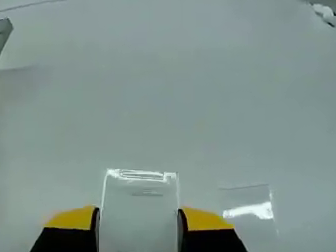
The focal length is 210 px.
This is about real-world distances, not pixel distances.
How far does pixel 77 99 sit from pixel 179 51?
5.72 inches

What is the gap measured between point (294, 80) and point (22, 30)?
0.463 meters

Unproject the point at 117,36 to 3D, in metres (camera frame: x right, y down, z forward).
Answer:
(-0.069, -0.129, 0.277)

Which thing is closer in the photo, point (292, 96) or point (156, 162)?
point (156, 162)

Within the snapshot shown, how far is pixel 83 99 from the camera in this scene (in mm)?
199

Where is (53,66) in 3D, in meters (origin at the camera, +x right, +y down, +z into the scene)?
(-0.142, -0.075, 0.228)

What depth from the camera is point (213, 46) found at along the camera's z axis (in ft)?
0.921

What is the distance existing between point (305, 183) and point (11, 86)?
341mm

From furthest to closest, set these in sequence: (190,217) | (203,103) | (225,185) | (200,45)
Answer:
(200,45) > (203,103) > (225,185) > (190,217)

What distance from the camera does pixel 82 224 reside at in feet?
0.261

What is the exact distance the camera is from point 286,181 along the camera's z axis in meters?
0.166

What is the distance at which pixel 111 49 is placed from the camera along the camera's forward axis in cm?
25.6

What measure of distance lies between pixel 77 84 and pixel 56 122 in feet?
0.179

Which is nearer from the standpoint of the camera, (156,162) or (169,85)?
(156,162)

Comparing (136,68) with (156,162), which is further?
(136,68)

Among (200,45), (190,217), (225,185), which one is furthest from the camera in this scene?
(200,45)

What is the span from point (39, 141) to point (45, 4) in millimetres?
400

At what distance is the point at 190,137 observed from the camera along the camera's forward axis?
0.606 feet

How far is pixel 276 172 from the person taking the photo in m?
0.171

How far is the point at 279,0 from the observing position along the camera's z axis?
0.534m

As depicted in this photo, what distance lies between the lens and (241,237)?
136 mm

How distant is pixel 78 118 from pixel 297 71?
311 millimetres

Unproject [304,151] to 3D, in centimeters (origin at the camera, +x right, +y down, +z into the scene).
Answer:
(14.6, 2.8, 18.7)
